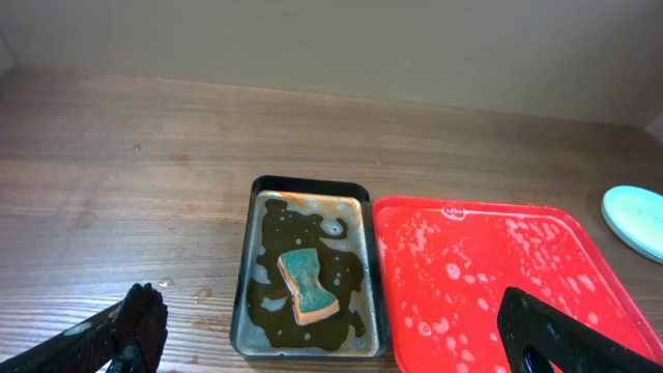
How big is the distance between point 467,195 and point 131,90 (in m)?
0.71

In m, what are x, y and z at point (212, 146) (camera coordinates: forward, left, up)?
(0.614, 0.219, 0.074)

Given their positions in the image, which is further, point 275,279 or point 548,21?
point 548,21

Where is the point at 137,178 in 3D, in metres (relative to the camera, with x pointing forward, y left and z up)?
(0.538, 0.314, 0.014)

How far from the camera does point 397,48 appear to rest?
2.375 feet

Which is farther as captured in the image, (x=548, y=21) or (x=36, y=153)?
(x=548, y=21)

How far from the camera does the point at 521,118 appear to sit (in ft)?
2.87

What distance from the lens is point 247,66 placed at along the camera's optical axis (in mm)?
727

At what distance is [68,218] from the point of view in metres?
0.47

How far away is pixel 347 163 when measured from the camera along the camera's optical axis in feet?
2.11

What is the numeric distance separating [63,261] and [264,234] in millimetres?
257

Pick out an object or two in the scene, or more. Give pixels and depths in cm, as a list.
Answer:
- pan (352, 220): 54.2 cm

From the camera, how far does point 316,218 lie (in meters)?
0.53

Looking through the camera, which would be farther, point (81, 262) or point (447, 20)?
point (447, 20)

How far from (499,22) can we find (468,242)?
478 millimetres

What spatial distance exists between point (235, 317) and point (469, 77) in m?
0.72

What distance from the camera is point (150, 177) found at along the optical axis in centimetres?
54.2

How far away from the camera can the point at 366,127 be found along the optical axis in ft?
2.40
